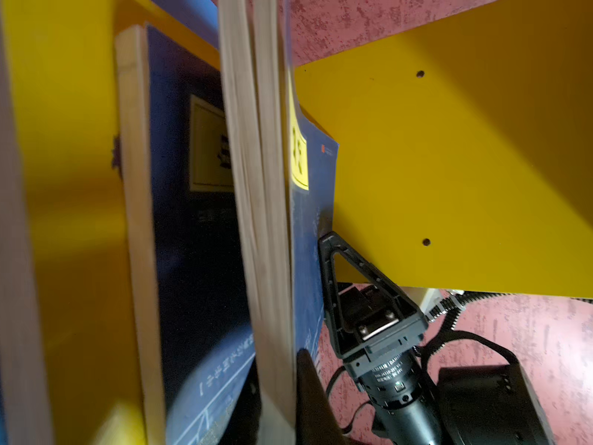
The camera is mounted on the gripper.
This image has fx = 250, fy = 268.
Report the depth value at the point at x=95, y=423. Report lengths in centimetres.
6.6
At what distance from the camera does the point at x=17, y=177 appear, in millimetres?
52
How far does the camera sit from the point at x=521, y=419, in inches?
7.1
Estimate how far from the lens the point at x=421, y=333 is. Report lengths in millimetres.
184
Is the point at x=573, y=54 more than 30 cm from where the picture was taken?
no
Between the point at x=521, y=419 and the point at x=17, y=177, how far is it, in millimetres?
285
